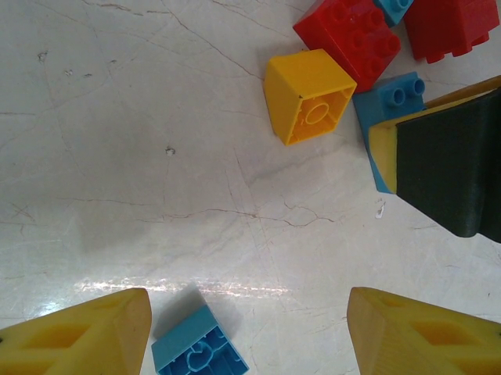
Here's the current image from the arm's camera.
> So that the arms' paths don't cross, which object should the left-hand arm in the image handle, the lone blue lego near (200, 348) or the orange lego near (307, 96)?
The lone blue lego
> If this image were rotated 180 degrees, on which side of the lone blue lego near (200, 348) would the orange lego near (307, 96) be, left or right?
Left
